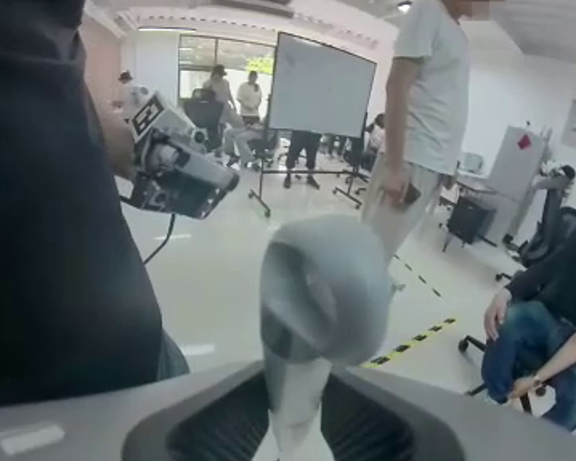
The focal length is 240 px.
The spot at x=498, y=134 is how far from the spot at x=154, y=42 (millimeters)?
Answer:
7342mm.
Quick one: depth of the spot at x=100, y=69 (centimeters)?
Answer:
385.9cm.
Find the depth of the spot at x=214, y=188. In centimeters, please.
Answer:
29.7cm.
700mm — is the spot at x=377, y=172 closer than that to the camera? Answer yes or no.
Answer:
No.
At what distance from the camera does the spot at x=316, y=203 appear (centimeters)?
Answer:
295.5cm.
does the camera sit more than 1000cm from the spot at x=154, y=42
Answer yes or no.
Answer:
No.
